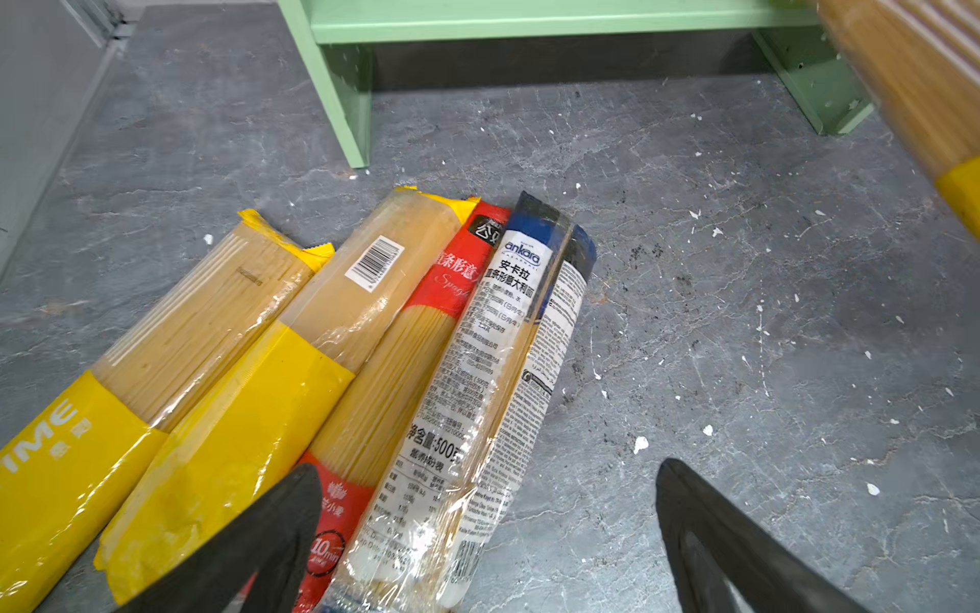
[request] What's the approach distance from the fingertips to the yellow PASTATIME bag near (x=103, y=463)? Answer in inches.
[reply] 3.1 in
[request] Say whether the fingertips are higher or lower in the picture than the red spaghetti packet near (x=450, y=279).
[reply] Lower
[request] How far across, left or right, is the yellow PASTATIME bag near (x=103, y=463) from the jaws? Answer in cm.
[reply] 22.6 cm left
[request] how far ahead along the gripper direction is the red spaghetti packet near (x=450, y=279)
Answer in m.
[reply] 0.170 m
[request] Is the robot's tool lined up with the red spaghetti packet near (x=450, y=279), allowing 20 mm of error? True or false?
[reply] False
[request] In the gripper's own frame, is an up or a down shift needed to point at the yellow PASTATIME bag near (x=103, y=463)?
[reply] Down
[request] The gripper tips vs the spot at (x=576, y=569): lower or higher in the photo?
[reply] Higher
